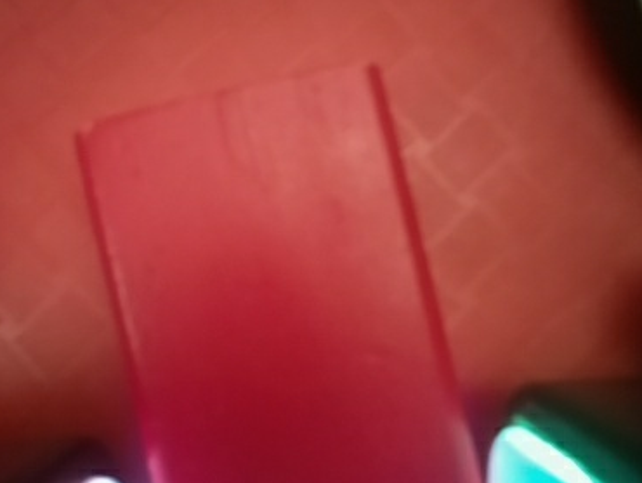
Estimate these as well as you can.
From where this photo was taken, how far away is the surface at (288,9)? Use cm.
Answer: 7.3cm.
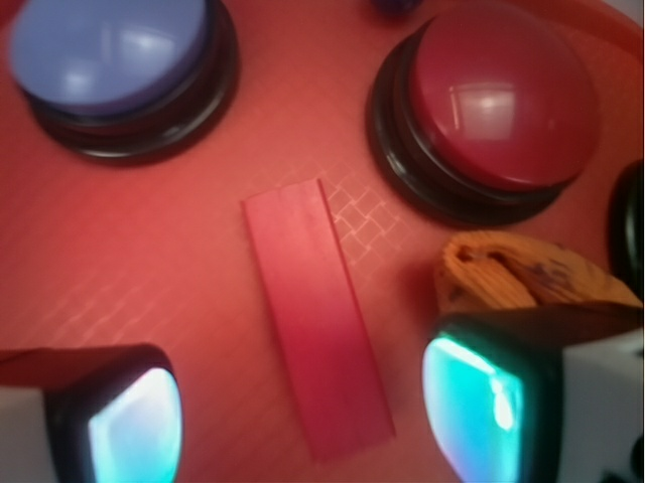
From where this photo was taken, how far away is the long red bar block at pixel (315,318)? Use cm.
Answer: 11.1cm.
